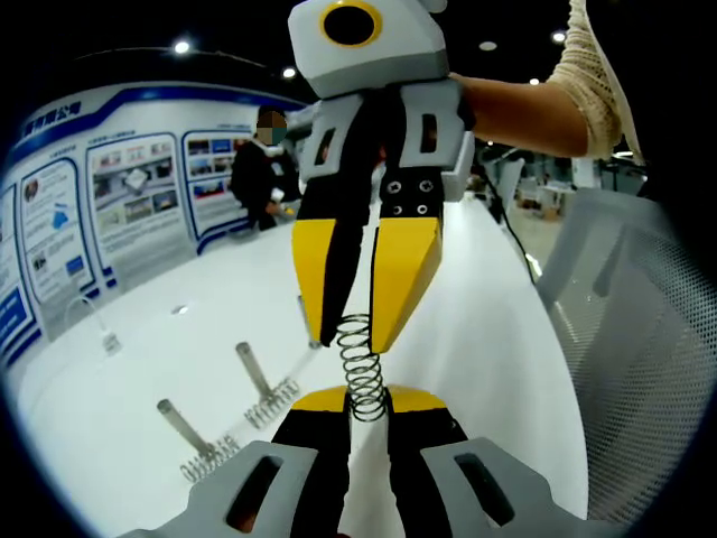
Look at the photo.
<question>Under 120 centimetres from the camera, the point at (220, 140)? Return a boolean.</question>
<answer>False</answer>
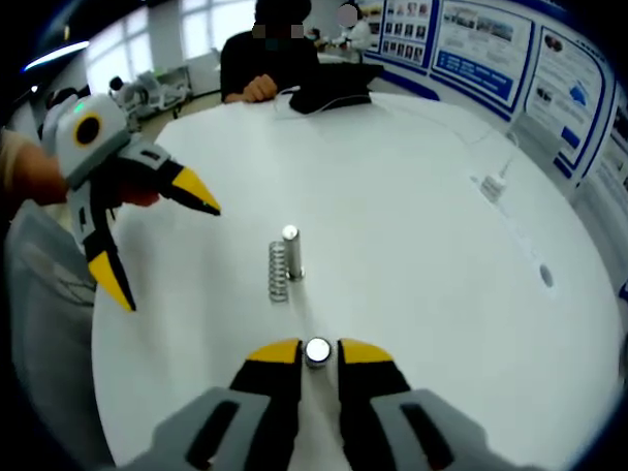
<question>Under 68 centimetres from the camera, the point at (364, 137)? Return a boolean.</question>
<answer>True</answer>
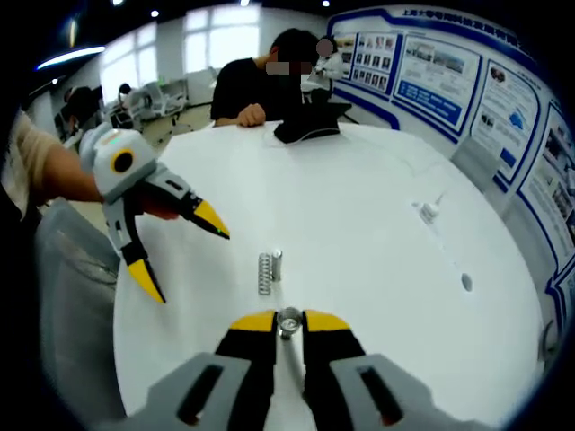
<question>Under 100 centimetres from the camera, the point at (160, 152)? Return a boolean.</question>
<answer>False</answer>
